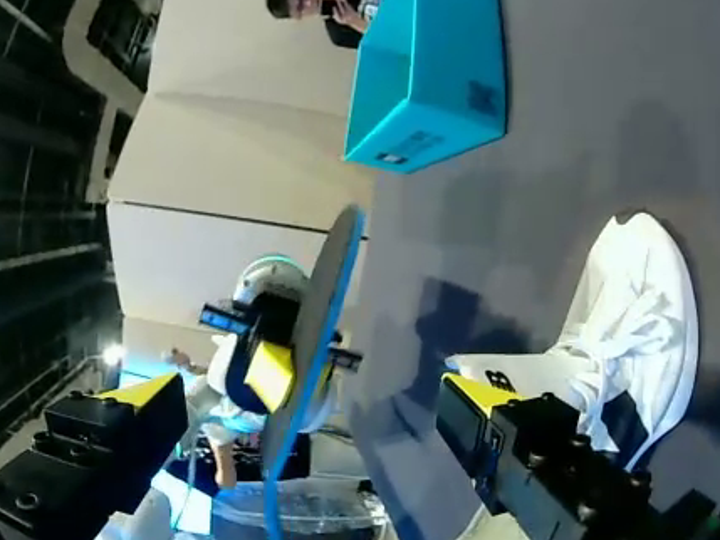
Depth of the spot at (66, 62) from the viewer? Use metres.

3.235 metres or so.

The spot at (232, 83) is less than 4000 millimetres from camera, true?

Yep.

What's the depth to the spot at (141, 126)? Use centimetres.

Estimated at 149.5 centimetres.

